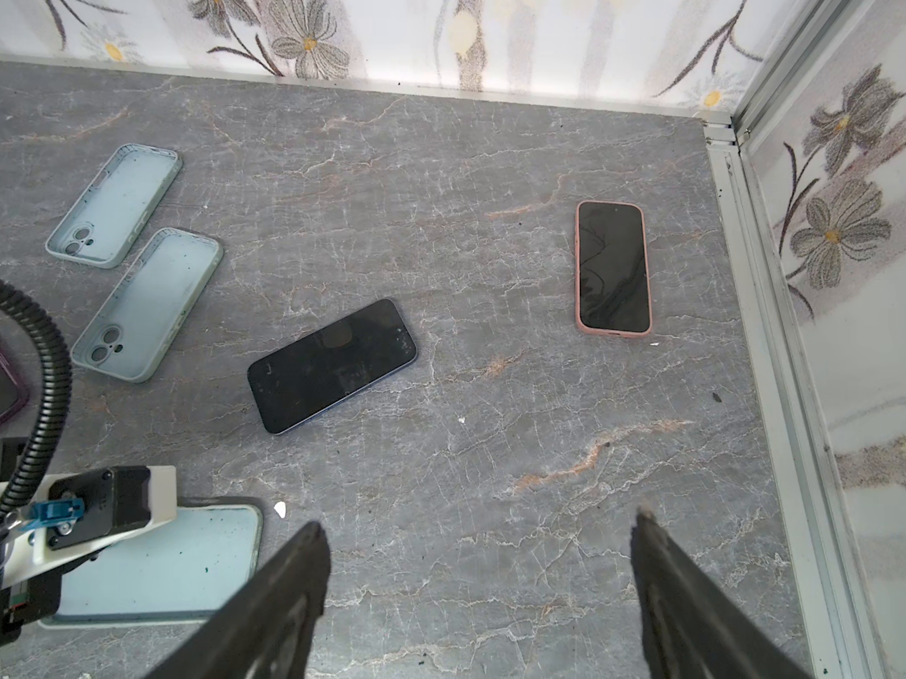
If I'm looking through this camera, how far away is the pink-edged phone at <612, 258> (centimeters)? approx. 40.6 centimeters
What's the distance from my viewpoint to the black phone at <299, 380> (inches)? approx. 13.8 inches
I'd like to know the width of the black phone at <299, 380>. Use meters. approx. 0.069 meters
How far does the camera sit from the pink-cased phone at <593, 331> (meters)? approx. 0.379 meters
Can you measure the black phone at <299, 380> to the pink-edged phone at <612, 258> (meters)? approx. 0.330 meters
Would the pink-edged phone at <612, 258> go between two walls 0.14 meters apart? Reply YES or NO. YES
